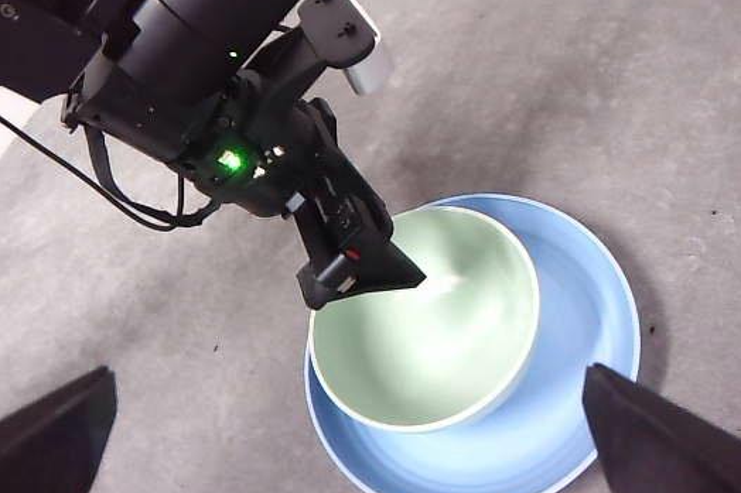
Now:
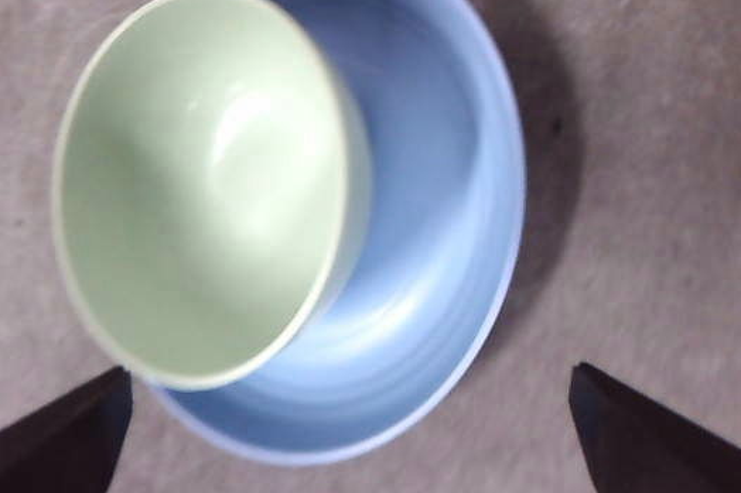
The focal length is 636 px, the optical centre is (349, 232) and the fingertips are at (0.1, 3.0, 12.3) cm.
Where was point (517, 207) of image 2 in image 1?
[633, 368]
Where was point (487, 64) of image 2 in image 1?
[617, 282]
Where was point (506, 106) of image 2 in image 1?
[629, 310]
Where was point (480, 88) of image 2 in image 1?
[606, 301]
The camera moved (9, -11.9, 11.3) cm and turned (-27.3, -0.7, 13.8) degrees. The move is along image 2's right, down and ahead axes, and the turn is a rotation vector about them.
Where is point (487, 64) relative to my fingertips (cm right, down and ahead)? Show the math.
Same point in image 1: (617, 282)
Lens distortion: small
With the camera's turn undone = (617, 282) rotated by (27.3, 0.7, -13.8) degrees = (621, -111)
Shift in y = -111 - 64 = -175 px
Pixels from centre = -111 - 232 = -343 px
Depth = (focal length × move down - pixels from centre × move ahead) / shift = (636 × (-11.9) - (-343) × 11.3) / (-175) = (-7568.4 - (-3875.9)) / (-175) = -3692.5 / (-175) = 21.1 cm
Right of the camera = (x - centre x) × depth / focal length = (487 - 349) × 21.1 / 636 = 4.6 cm
Down from the camera = (y - centre y) × depth / focal length = (64 - 232) × 21.1 / 636 = -5.6 cm
From the fingertips = (right, down, depth) - fingertips = (4.6, -5.6, 21.1) - (0.1, 3.0, 12.3) = (4.5, -8.6, 8.8) cm
Between the fingers? no
